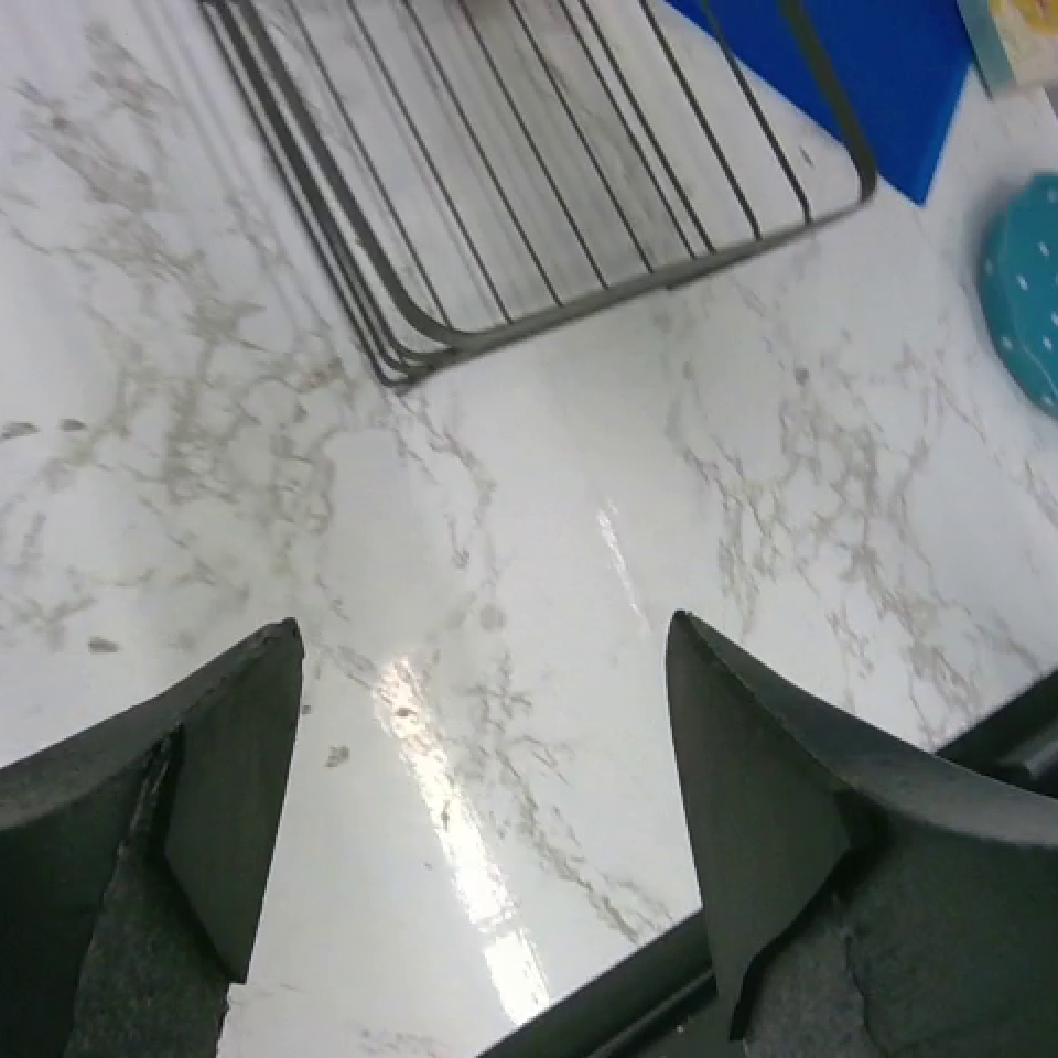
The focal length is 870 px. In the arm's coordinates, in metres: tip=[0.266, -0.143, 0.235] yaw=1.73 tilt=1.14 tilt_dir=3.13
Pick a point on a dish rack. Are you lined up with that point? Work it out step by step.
Dish rack: at (505, 166)
Spot straight below the gripper: (287, 696)
Offset right in the picture ≈ 0.098 m
Offset up in the picture ≈ 0.274 m
Picture right, in the arm's axes = (cos(yaw), sin(yaw)) = (cos(1.73), sin(1.73)) = (-0.159, 0.987)
Picture up, in the arm's axes = (-sin(yaw), cos(yaw)) = (-0.987, -0.159)
Move = offset right × picture right + offset up × picture up = 0.098 × (-0.159, 0.987) + 0.274 × (-0.987, -0.159) = (-0.286, 0.053) m
New position = tip + move = (0.266, -0.143) + (-0.286, 0.053) = (-0.020, -0.090) m
Length of the move = √((-0.286)² + 0.053²) = 0.291 m
Lined up (within 0.02 m)? 0.291 ≥ 0.02, so no
